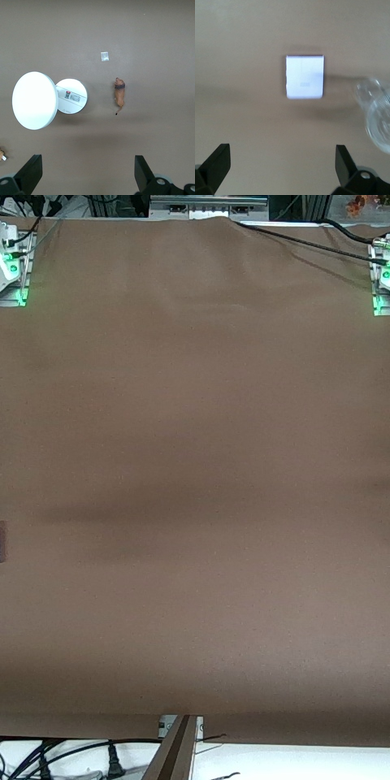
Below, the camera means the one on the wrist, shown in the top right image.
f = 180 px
sideways and vertical correction to aim the gripper at the phone seen at <305, 77> in centimeters?
Answer:
Right by 3 cm, then up by 5 cm.
how far do I still have to push forward to be even with the phone seen at <305, 77>
Use centimeters.
Answer:
22 cm.
